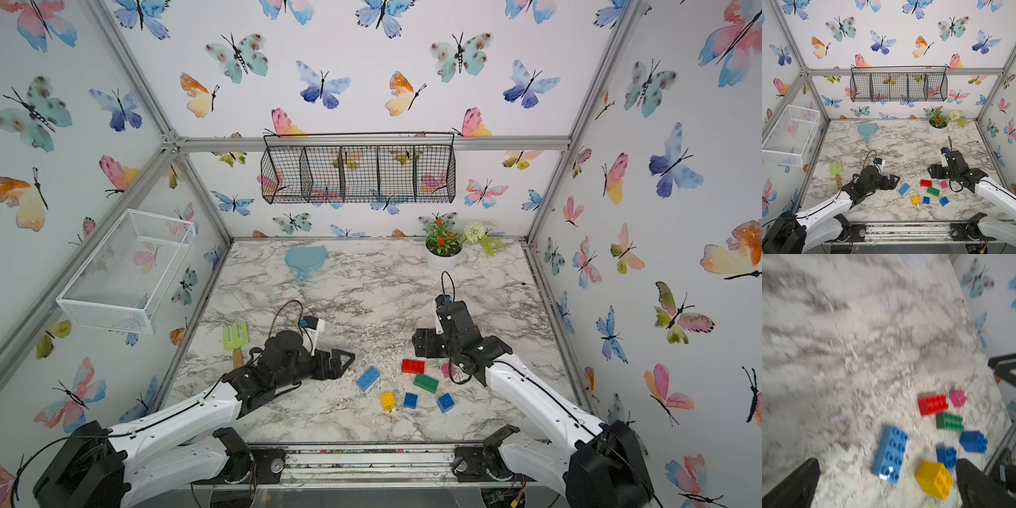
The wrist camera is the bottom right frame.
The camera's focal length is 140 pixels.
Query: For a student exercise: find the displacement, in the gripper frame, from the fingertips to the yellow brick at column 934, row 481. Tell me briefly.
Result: I'd say 0.070m right, 0.122m down and 0.061m forward.
